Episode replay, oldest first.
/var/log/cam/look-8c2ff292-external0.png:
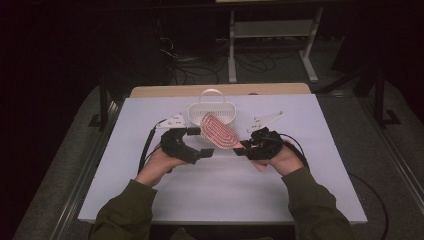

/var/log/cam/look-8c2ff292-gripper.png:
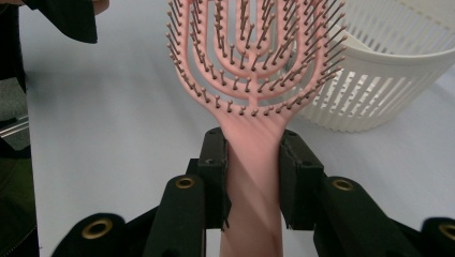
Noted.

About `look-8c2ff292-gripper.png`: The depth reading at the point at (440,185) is 19.4 cm.
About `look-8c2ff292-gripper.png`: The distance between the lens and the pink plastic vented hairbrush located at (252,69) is 8.4 cm.
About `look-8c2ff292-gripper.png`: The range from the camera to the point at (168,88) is 27.5 cm.
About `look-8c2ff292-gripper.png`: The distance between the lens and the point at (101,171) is 22.5 cm.
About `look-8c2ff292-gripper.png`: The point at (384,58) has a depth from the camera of 14.1 cm.
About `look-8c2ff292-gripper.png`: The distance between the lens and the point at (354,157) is 21.3 cm.
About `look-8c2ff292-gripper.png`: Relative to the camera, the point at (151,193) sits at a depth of 21.0 cm.
